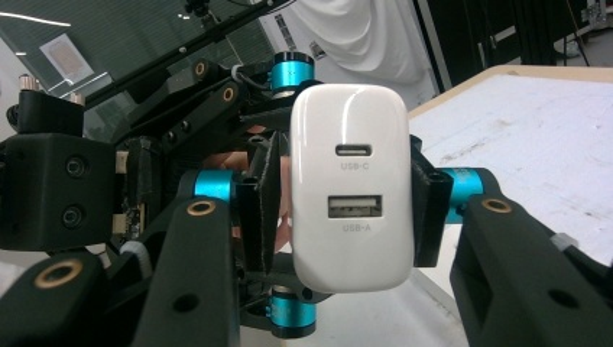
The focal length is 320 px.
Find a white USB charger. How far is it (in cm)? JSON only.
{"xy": [352, 239], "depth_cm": 8.2}
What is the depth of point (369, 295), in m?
0.306
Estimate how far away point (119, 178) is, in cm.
13.7
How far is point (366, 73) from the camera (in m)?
1.753
